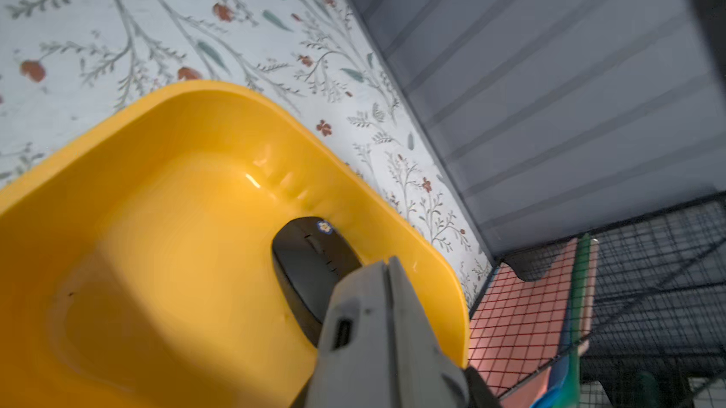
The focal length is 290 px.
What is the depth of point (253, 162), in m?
0.19
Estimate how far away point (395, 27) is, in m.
0.39
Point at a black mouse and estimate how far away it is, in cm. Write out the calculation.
Location: (314, 258)
Edge pixels: (284, 293), (355, 255)
Span in pixels = √((355 - 284)² + (293 - 255)²) = 81 px
Actual span ≈ 5.2 cm
Distance from the camera = focal length · actual span / span in pixels = 290 · 5.2 / 81 = 18.6 cm
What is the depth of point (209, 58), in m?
0.22
